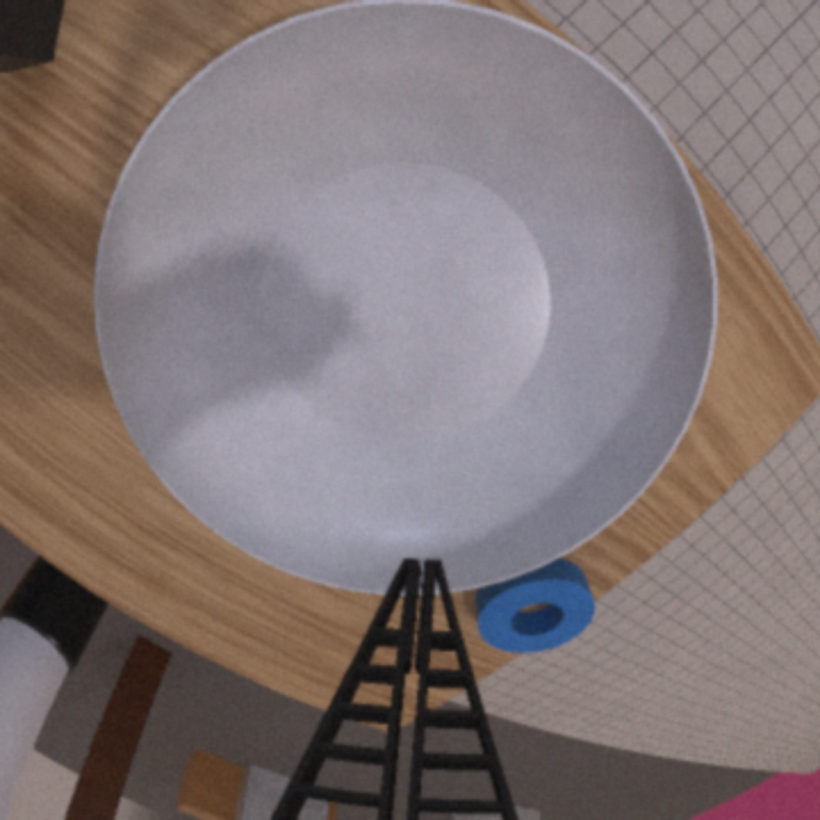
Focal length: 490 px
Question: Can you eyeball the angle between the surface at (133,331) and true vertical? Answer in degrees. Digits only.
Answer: 28

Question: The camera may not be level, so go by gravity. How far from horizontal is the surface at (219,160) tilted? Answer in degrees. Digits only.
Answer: 39

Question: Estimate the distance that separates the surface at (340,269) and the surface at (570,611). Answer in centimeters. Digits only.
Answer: 22.3

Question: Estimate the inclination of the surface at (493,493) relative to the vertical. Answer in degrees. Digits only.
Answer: 54

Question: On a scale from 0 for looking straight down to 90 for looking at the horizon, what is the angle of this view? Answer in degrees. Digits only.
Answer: 28

